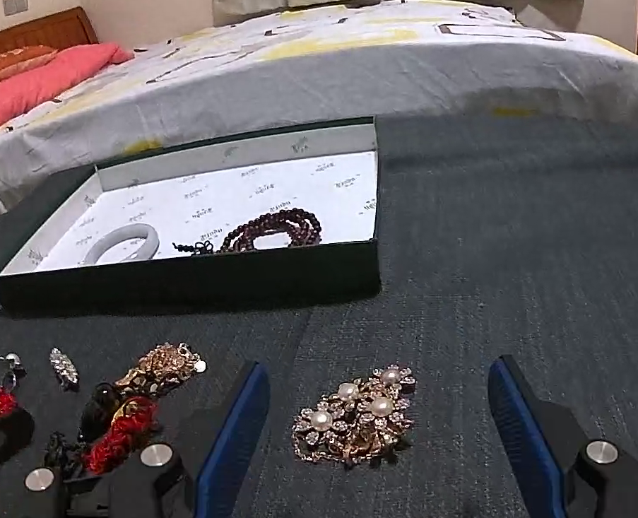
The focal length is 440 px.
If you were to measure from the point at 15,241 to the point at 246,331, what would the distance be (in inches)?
14.67

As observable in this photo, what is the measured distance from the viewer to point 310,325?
0.233 metres

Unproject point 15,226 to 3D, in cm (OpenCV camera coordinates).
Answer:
(-39.6, -4.1, 46.0)

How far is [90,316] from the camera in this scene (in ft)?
0.906

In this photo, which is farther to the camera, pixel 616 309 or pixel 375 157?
pixel 375 157

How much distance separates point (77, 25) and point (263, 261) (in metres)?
2.459

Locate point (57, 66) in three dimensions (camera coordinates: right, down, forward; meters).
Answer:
(-1.012, -0.710, 1.299)

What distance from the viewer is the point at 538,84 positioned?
50.4cm

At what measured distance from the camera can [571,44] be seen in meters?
0.513

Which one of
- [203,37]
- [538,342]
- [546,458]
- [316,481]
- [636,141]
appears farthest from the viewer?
[203,37]

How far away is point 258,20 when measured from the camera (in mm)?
1695

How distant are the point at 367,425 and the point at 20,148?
928mm

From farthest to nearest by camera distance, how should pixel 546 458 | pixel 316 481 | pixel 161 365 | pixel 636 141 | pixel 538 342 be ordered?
pixel 636 141
pixel 161 365
pixel 538 342
pixel 316 481
pixel 546 458

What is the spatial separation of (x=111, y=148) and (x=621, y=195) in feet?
2.435

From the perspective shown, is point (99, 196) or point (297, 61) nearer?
point (99, 196)

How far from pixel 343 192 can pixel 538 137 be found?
8.84 inches

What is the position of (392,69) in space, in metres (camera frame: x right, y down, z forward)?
(0.094, -0.258, 0.545)

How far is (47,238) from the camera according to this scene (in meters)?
0.373

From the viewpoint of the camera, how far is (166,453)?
77mm

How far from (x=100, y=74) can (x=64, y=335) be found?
1.442 m

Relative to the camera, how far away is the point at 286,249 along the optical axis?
0.232 m

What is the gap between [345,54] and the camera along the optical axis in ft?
1.815

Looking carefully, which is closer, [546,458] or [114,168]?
[546,458]
